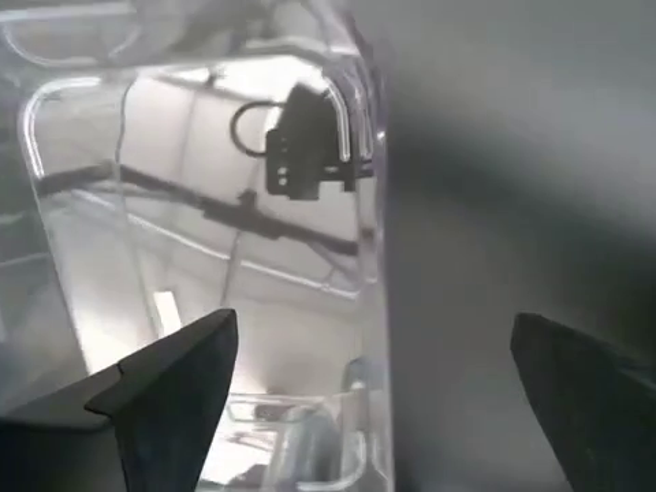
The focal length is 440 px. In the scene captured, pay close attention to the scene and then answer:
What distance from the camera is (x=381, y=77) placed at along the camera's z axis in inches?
7.06

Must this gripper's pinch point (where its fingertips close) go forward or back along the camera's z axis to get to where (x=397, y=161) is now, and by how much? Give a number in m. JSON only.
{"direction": "forward", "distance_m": 0.081}

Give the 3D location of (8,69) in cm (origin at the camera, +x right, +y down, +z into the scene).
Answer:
(-13.9, -7.7, 19.3)

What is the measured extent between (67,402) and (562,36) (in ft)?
0.637

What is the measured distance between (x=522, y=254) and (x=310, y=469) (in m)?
0.166

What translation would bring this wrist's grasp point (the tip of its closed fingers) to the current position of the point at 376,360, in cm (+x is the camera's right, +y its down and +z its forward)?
(1.3, 3.8, 11.4)

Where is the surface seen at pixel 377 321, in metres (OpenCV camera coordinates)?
(0.024, 0.037, 0.216)

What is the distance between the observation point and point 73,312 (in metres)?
0.231

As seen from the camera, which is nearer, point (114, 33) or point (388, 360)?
point (114, 33)

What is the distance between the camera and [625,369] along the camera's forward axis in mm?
72

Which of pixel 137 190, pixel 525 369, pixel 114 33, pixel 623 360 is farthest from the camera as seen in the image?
pixel 137 190

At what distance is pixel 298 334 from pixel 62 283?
123mm

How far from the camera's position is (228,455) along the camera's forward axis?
9.98 inches

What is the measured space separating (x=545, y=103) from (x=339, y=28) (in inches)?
3.46

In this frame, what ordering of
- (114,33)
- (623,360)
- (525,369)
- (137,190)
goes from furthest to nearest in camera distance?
1. (137,190)
2. (114,33)
3. (525,369)
4. (623,360)

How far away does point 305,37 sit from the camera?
6.97 inches

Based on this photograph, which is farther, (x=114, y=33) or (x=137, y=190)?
(x=137, y=190)

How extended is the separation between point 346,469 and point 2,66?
0.855ft

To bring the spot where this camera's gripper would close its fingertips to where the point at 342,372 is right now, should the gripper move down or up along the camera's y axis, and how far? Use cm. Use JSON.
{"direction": "down", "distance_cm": 4.6}

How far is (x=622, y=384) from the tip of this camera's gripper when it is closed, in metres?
0.053

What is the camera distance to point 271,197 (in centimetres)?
20.0

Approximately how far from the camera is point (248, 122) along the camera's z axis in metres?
0.190

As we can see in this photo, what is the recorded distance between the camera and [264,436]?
0.246 metres

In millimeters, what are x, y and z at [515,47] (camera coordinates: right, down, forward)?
(73, -77, 171)

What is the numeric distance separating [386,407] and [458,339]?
54mm

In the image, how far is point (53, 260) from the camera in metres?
0.222
